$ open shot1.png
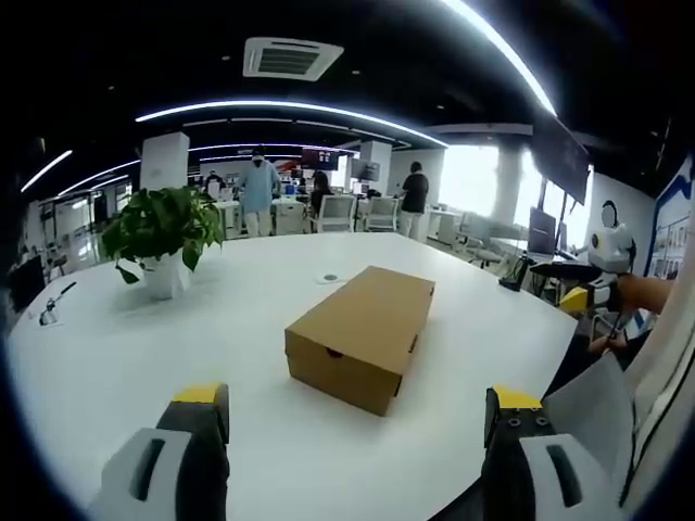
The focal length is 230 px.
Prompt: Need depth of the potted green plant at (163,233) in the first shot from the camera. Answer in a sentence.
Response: That's 36.1 cm.

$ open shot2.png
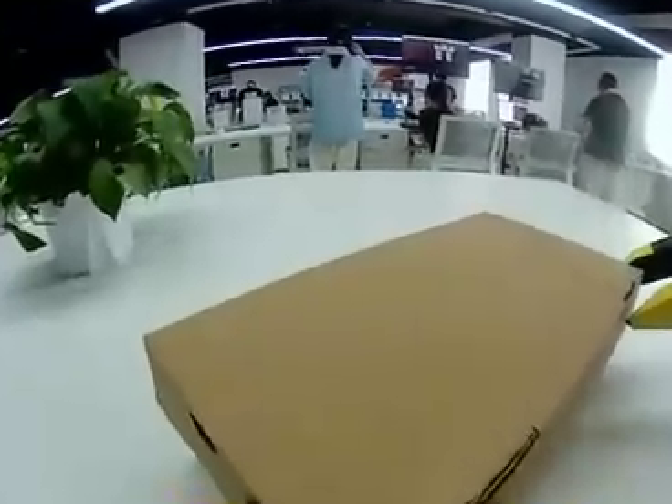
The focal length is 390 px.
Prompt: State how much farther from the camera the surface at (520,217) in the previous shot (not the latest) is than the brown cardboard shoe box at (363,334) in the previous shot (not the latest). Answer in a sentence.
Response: That's about 321.9 cm.

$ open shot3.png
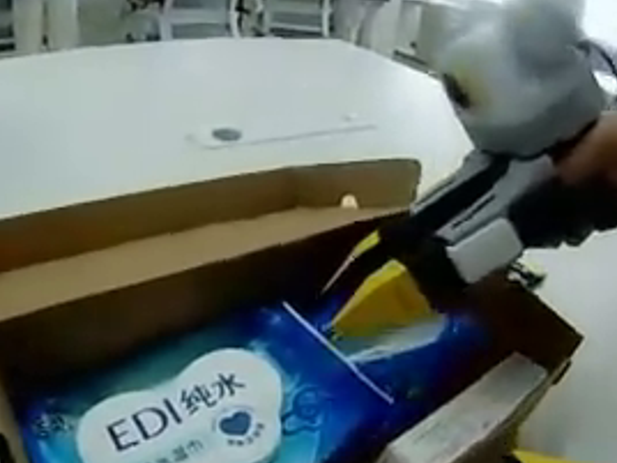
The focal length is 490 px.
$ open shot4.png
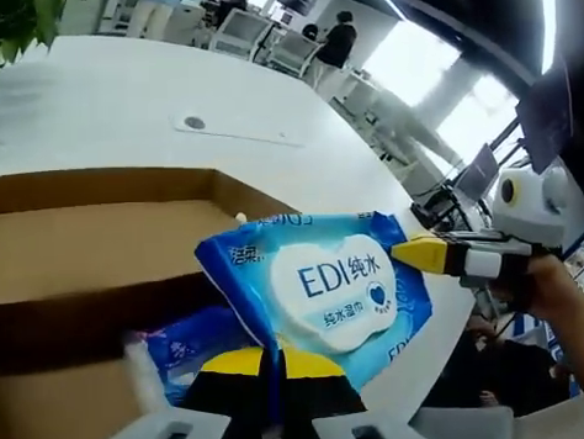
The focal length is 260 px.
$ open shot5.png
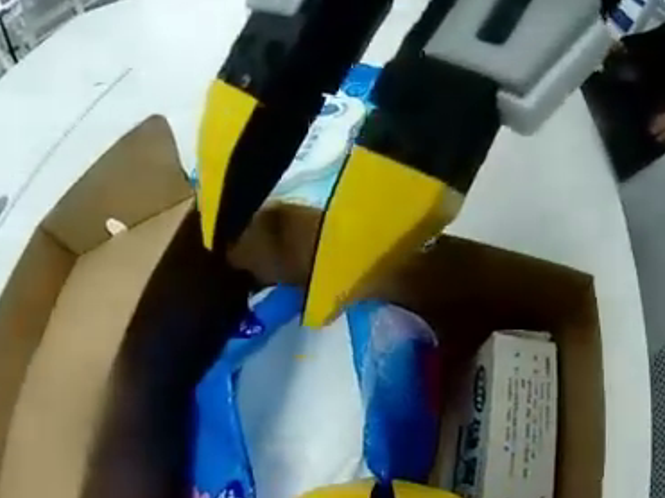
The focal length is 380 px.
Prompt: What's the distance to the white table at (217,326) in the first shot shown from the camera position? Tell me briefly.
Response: Roughly 40.0 cm from the viewpoint.

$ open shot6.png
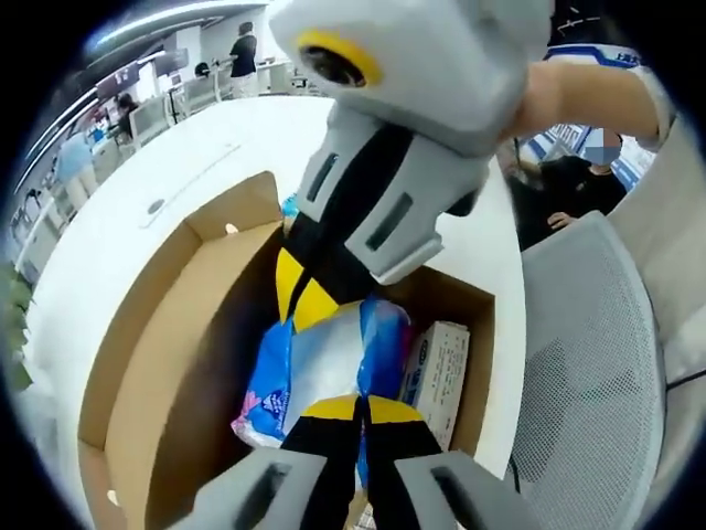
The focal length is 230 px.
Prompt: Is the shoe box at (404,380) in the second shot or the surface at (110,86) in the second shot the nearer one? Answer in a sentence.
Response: The shoe box at (404,380) in the second shot is closest.

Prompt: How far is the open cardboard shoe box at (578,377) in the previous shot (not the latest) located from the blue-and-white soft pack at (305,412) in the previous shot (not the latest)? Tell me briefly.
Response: 9.8 cm or so.

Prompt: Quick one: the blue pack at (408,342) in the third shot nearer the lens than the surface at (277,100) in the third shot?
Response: Yep.

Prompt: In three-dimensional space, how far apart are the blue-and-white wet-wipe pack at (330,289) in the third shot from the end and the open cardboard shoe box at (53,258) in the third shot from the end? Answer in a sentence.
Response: I get 19.4 cm.

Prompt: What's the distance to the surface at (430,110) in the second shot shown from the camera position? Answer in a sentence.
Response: Its depth is about 252.5 cm.

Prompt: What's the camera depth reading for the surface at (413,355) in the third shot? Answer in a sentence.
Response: The depth is 27.0 cm.

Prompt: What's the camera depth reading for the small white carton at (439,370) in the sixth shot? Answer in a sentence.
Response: I'd estimate 13.3 cm.

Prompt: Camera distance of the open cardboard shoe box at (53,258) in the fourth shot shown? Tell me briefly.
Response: Roughly 12.6 cm from the viewpoint.

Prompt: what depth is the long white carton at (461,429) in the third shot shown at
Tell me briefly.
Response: 21.6 cm.

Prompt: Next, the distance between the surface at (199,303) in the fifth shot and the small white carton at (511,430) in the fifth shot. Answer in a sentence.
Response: I'd say 12.6 cm.

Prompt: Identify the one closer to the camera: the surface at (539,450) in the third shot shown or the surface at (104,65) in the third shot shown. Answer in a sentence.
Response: The surface at (539,450) in the third shot shown is nearer the lens.

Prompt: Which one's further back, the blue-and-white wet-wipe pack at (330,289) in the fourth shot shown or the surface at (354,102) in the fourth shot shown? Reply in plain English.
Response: The surface at (354,102) in the fourth shot shown, by depth.

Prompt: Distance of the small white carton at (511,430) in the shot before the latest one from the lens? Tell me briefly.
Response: Estimated at 10.7 cm.

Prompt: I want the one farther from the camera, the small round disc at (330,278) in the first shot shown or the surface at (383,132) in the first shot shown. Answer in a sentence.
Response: It would be the surface at (383,132) in the first shot shown.

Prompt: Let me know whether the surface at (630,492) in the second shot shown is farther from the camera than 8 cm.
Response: Yep.

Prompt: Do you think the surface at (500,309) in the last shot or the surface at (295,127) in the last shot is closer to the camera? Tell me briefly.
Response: The surface at (500,309) in the last shot, I think.

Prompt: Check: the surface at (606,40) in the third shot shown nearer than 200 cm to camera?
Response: Nope.

